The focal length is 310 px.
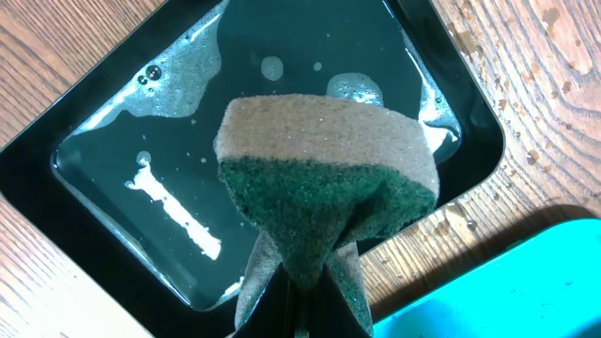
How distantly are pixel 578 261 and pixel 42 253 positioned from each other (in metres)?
0.43

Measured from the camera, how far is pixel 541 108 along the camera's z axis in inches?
8.26

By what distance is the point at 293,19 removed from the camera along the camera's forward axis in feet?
0.63

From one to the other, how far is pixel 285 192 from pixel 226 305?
21.7cm

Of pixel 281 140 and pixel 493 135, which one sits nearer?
pixel 281 140

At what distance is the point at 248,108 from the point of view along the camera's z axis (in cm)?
6.7

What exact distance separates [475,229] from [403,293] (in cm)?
7.8

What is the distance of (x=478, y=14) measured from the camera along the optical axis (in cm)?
19.4

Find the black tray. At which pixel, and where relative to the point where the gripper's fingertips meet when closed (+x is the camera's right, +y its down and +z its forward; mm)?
[114,131], offset (-131, -60, 118)

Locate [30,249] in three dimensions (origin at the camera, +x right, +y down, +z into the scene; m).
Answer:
(-0.221, 0.065, 0.247)

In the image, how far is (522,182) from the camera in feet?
0.74

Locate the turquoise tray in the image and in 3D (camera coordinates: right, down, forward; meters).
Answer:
[508, 291], at (0.171, 0.100, 0.249)

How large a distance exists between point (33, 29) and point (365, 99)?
22.6cm

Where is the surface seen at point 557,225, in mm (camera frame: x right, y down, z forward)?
(189, 41, 222)

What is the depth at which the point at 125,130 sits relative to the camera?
213mm

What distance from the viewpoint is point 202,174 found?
0.729ft

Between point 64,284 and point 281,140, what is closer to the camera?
point 281,140

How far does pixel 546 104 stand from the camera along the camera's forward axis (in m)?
0.21

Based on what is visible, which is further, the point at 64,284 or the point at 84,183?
the point at 64,284
